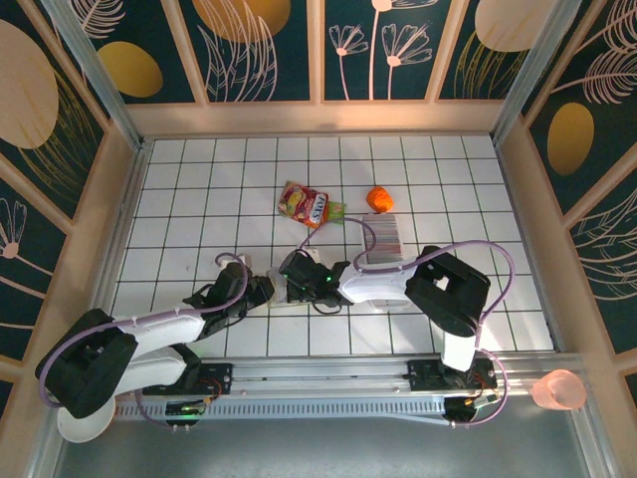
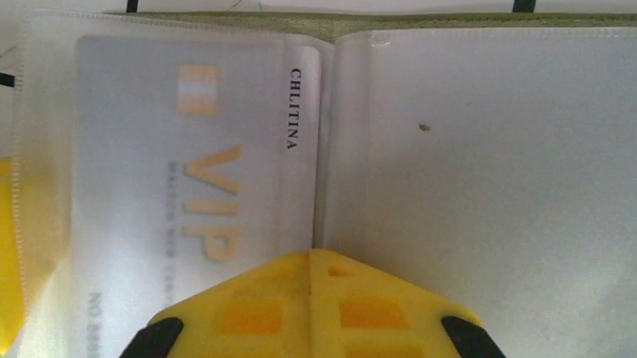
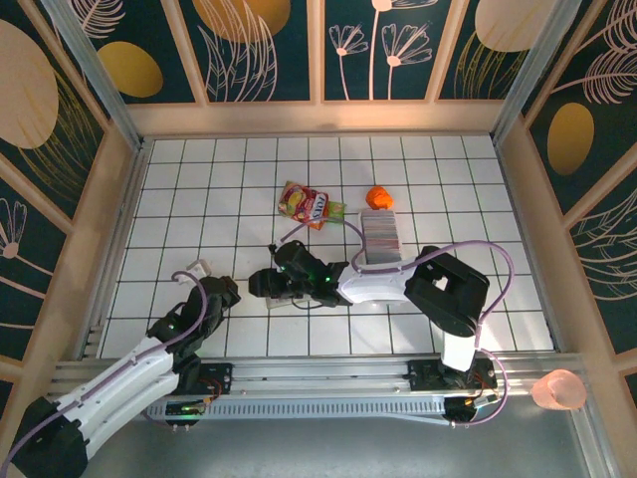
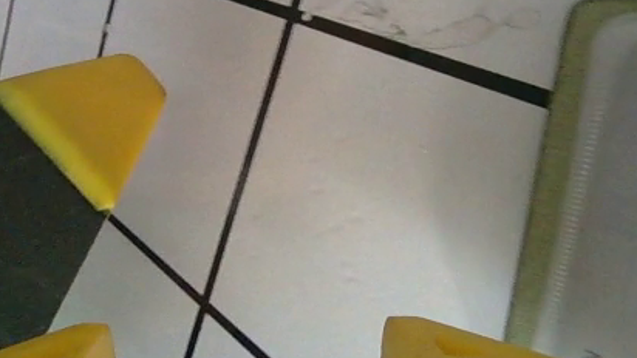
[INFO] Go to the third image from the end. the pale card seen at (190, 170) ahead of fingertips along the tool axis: 1.0 centimetres
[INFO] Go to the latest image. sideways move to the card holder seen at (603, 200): 6.7 centimetres to the right
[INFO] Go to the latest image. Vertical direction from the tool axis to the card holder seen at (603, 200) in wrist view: up
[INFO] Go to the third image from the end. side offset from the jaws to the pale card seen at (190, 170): 2.6 centimetres to the left
